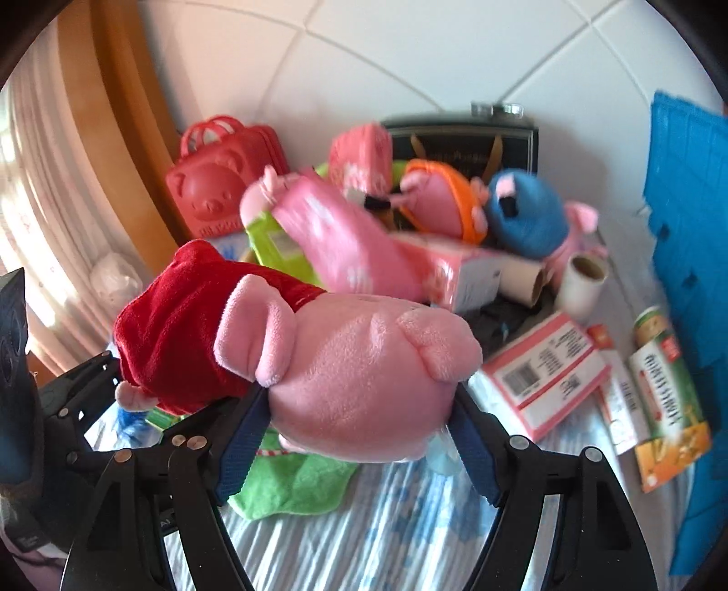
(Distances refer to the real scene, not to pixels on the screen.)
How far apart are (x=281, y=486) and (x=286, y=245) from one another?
0.706ft

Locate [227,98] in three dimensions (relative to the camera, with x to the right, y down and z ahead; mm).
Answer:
(-311, -500, 468)

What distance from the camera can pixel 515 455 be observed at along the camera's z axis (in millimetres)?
62

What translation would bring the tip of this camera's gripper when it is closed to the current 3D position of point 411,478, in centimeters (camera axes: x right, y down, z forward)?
(4.2, 10.1, 6.7)

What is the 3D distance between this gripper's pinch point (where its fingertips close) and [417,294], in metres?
0.10

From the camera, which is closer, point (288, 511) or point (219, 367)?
point (219, 367)

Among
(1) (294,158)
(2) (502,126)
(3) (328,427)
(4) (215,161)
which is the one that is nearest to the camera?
(3) (328,427)

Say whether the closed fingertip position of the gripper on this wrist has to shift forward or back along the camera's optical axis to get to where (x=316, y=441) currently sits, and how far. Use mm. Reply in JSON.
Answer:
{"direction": "back", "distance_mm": 38}

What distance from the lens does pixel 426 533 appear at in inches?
6.27

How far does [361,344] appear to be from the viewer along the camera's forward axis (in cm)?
9.4

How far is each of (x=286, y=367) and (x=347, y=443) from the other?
34 millimetres

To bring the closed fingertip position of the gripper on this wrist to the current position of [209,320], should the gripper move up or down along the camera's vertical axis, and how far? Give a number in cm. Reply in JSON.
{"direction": "up", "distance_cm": 3.2}

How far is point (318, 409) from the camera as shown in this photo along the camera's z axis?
89 mm

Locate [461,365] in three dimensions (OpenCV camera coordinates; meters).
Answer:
(0.035, 0.019, 0.091)

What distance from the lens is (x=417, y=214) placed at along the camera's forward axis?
0.892 ft

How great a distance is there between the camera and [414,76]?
37.1cm

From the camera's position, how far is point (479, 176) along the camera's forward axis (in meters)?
0.37

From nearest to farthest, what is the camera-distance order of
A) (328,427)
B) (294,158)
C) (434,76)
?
1. (328,427)
2. (434,76)
3. (294,158)

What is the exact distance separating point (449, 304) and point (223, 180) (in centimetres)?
49.1

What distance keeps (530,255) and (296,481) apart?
31.1 cm

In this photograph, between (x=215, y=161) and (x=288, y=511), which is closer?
(x=288, y=511)

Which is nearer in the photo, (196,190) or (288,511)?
(288,511)

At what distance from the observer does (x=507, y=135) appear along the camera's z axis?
30.6cm

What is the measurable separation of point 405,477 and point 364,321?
0.553 feet

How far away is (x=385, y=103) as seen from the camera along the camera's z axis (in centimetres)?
42.8

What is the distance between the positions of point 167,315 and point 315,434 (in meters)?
0.08

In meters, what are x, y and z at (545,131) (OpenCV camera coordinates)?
(0.351, -0.335, 0.358)
